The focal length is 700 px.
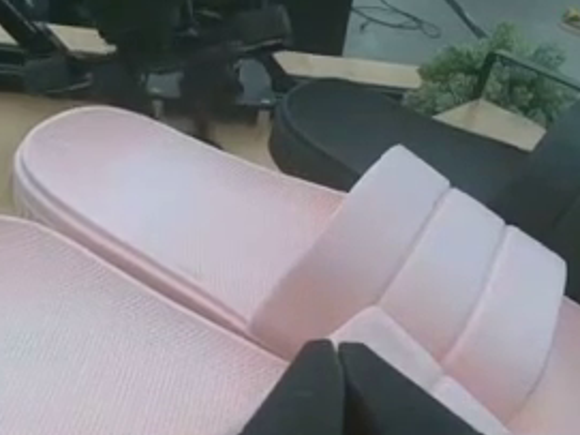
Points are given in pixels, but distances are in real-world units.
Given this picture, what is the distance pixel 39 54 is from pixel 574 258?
0.582m

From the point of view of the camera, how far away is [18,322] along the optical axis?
0.179 meters

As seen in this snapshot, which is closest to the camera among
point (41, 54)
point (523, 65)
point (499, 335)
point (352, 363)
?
point (352, 363)

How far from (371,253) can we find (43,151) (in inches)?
4.62

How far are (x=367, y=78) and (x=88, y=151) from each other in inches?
24.53

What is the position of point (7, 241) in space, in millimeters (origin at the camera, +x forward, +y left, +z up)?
(203, 83, -7)

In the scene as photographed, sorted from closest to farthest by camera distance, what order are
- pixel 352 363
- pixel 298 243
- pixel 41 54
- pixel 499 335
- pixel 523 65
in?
1. pixel 352 363
2. pixel 499 335
3. pixel 298 243
4. pixel 523 65
5. pixel 41 54

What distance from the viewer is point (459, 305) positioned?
0.187 m

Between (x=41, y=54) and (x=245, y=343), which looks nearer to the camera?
(x=245, y=343)

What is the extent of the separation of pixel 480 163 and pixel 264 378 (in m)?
0.155

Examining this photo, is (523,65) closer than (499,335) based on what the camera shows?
No

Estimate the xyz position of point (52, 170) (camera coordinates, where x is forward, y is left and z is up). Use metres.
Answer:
(0.227, 0.078, 0.015)

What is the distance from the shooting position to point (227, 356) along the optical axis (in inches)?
7.09

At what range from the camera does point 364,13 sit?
359.9 centimetres

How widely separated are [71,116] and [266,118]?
18.90 inches

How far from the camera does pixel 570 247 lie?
0.841 ft

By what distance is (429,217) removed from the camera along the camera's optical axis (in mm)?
210

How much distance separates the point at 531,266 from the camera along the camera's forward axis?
8.30 inches

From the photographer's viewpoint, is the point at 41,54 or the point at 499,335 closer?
the point at 499,335

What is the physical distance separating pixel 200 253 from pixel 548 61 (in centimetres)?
49.3

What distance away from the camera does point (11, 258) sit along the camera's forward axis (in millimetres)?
198

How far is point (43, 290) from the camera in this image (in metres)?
0.190

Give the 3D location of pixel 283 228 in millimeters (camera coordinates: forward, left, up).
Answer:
(228, 2, -4)
